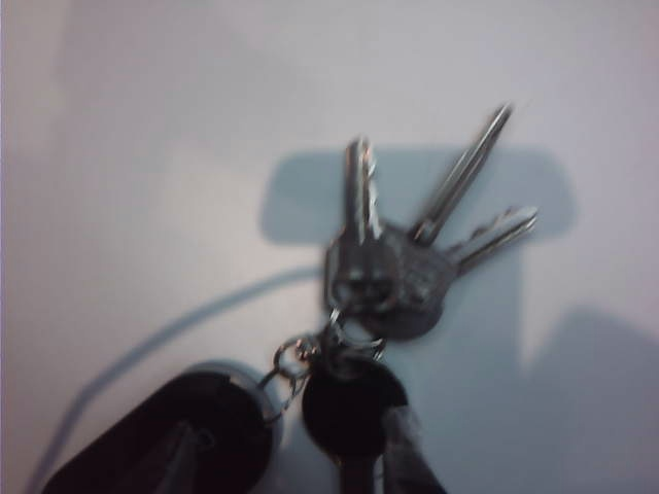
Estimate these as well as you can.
1. Is the camera more than 80 millimeters away from the surface at 234,82? (Y/N)
Y
2. For this image, determine the depth of the surface at 13,59.
Roughly 141 millimeters.
3. Depth of the surface at 392,211 from the viewer?
Its depth is about 133 millimeters.
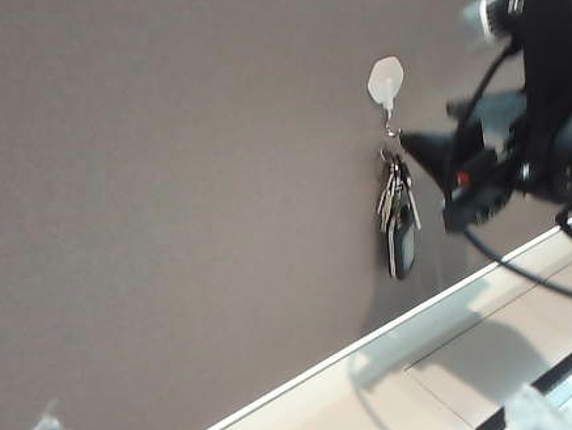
4. Is the camera more than 160 millimeters away from the surface at 199,321? (Y/N)
Y
5. For this image, determine the depth of the surface at 169,205.
Roughly 341 millimeters.
6. Depth of the surface at 305,193 from the viewer?
Its depth is about 399 millimeters.
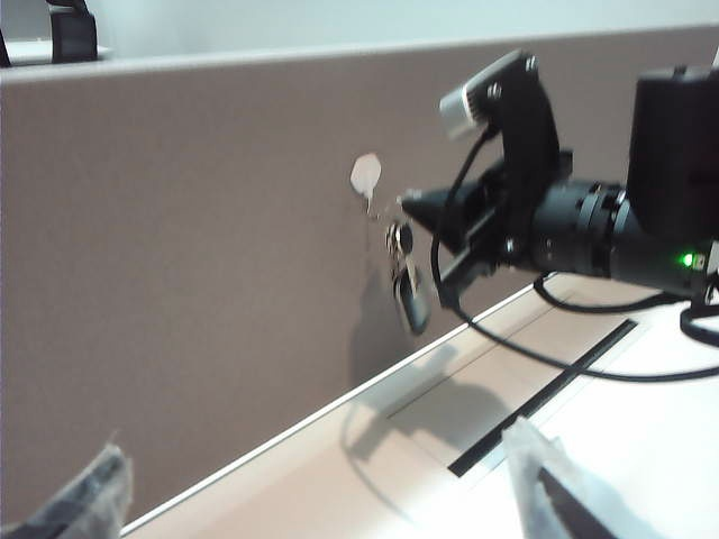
7. Is the camera more than 200 millimeters away from the surface at 562,235? (Y/N)
Y
8. For this image, determine the depth of the surface at 375,253.
Roughly 456 millimeters.
9. Depth of the surface at 665,91 from the viewer?
Its depth is about 223 millimeters.
